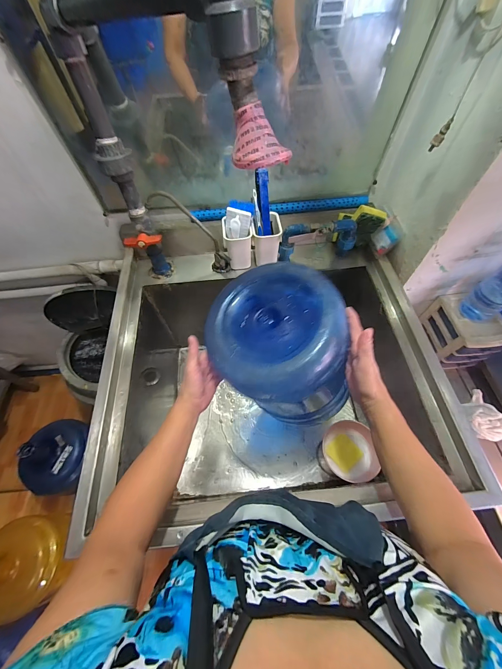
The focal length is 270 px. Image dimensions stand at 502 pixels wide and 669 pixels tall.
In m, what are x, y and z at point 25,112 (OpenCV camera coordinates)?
(-0.450, -0.445, 0.531)

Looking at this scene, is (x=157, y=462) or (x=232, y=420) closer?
(x=157, y=462)

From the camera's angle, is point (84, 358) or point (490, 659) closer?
point (490, 659)

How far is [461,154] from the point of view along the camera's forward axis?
479 millimetres

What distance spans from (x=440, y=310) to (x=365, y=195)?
0.39 metres

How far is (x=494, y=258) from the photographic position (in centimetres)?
63.5

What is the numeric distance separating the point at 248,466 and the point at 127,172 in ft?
2.80

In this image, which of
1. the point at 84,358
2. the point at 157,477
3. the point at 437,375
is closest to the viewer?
the point at 157,477

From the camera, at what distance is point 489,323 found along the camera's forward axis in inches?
27.79

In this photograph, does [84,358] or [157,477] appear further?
[84,358]

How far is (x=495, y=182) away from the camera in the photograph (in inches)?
17.94

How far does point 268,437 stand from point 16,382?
1415 mm

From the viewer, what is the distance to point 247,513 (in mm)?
283

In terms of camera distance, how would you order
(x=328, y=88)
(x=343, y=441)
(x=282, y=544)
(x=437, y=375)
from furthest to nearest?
(x=328, y=88) → (x=343, y=441) → (x=437, y=375) → (x=282, y=544)

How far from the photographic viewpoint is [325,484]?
821 millimetres

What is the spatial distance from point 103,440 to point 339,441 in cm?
58.7

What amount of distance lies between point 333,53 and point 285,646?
287.1 cm

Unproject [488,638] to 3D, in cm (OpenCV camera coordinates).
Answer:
(16.2, 20.7, 18.0)

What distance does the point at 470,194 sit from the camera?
47.4 cm

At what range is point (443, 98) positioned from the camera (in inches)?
19.88

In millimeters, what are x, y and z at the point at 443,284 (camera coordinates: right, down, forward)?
(512, -133, 704)

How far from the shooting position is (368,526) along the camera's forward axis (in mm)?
280

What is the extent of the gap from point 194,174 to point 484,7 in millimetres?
555
